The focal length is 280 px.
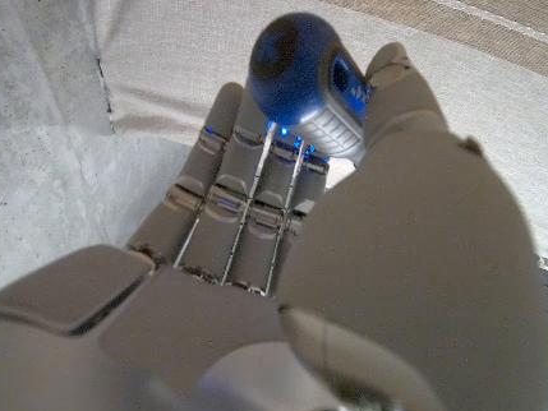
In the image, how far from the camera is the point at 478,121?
69.7 centimetres

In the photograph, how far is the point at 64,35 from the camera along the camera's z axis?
0.64 m

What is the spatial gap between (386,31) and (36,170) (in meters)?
0.82

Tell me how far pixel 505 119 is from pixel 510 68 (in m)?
0.11

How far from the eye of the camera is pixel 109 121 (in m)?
0.86

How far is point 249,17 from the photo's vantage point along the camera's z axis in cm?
62.2

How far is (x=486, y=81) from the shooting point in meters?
0.64

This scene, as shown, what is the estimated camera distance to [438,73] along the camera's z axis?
64.2 centimetres

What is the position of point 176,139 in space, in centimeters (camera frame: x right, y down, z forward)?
(-29.9, -18.5, 86.8)

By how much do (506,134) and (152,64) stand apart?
0.89 metres

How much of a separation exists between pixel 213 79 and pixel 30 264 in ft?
2.06

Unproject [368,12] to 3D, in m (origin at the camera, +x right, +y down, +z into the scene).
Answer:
(0.189, -0.358, 0.587)

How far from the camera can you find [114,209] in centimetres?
99.8

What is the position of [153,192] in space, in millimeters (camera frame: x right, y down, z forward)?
(-553, -55, 1290)

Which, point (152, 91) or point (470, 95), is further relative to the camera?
point (152, 91)

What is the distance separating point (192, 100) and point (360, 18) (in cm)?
44.3

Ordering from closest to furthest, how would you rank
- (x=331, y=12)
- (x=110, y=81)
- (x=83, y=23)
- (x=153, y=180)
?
1. (x=331, y=12)
2. (x=83, y=23)
3. (x=110, y=81)
4. (x=153, y=180)

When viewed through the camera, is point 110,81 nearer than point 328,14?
No

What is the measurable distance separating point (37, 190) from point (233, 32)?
571mm

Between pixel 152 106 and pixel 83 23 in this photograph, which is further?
pixel 152 106

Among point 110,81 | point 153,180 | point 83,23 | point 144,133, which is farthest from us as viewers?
point 153,180

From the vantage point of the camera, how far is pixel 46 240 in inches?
28.41

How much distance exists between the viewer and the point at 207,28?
2.123 feet
